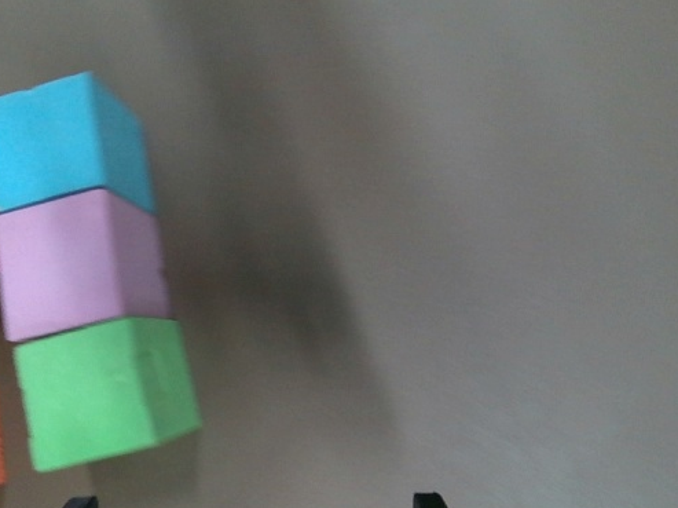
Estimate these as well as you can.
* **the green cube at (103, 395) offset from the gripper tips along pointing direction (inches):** 3.0
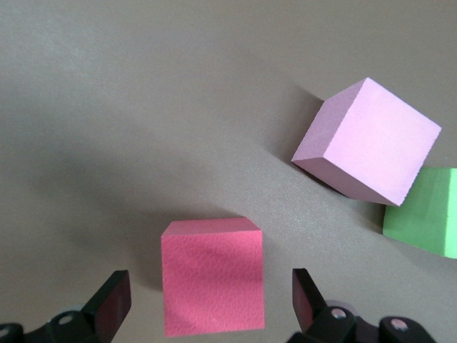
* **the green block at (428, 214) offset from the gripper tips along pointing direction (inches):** 1.2
